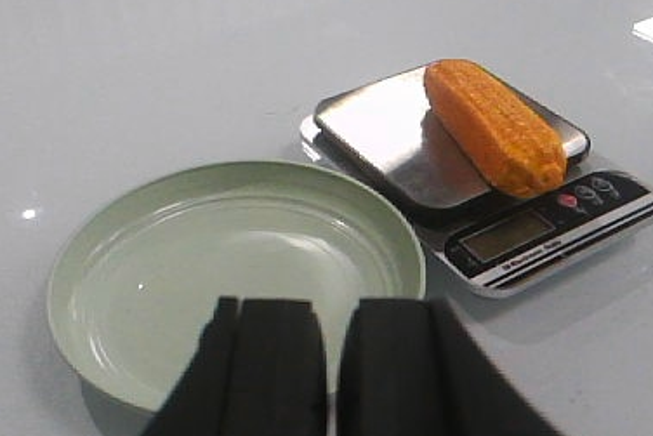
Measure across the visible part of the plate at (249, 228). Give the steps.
True size ~ 19.6 cm
Opposite edges: (48, 303), (422, 258)
Apparent size = sqrt((422 - 48)**2 + (303 - 258)**2) = 377 px
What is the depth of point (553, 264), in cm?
46.4
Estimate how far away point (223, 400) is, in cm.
8.9
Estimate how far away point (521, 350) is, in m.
0.445
